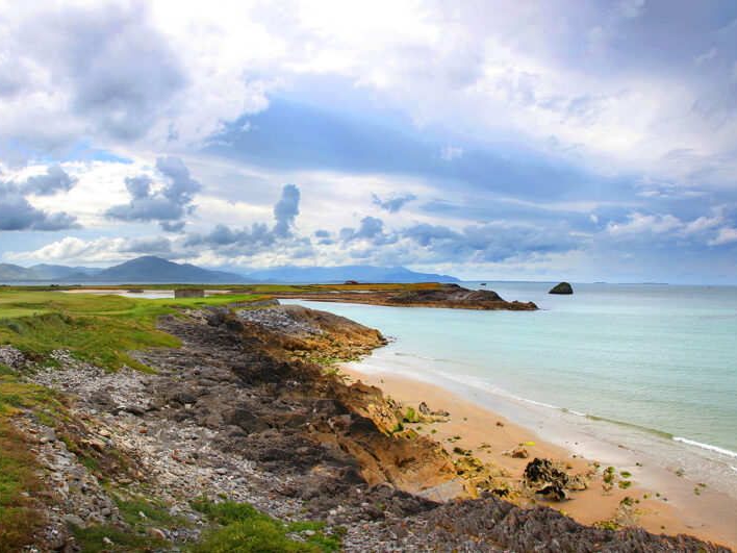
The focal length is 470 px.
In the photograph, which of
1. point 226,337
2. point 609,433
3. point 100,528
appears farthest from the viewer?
point 226,337

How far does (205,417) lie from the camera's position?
13.5m

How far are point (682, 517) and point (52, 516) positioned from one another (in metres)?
13.8

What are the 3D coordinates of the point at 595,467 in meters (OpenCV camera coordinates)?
(6.98, 5.94, 15.04)

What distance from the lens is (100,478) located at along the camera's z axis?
8.06m

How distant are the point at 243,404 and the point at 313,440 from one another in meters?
3.42

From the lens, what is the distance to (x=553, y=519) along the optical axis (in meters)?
8.94

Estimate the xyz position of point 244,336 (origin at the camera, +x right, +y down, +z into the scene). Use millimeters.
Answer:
(-9533, 4659, 34878)

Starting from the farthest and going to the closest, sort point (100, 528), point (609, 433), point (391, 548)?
point (609, 433)
point (391, 548)
point (100, 528)

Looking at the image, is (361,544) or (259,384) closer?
(361,544)

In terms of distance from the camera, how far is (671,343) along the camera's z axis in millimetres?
49535

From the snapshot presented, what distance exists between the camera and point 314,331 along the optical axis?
4419 cm

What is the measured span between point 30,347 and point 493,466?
52.3ft

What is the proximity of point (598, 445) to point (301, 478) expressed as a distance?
39.9 feet

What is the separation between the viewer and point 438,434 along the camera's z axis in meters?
18.1

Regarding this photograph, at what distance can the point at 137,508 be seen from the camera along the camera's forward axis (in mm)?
7560

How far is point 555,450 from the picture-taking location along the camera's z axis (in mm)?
16874

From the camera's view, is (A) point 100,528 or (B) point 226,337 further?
(B) point 226,337

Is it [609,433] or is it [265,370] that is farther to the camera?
[265,370]

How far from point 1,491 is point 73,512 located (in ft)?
3.35

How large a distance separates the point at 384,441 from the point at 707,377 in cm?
2688

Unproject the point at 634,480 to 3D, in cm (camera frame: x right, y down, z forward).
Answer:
(771, 600, 1428)

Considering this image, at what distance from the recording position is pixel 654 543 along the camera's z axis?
8.46 metres
